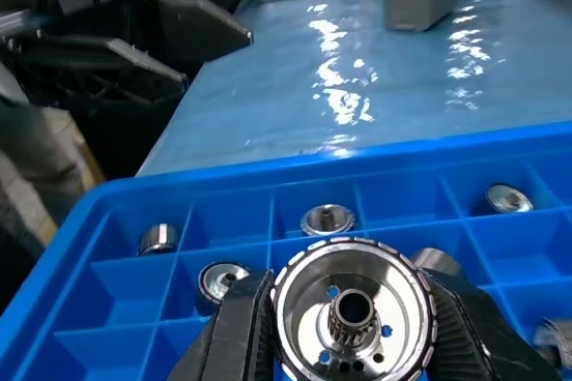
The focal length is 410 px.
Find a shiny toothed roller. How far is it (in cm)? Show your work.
Position in the image: (349, 321)
Opposite edges: (276, 326), (436, 316)
Span in pixels = sqrt((436 - 276)**2 + (326 - 316)**2) = 160 px
Physical span ~ 3.2 cm
Distance from the camera = focal length * physical span / span in pixels = 410 * 3.2 / 160 = 8.2 cm
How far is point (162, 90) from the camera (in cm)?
15.3
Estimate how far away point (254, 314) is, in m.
0.08
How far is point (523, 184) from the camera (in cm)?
24.4
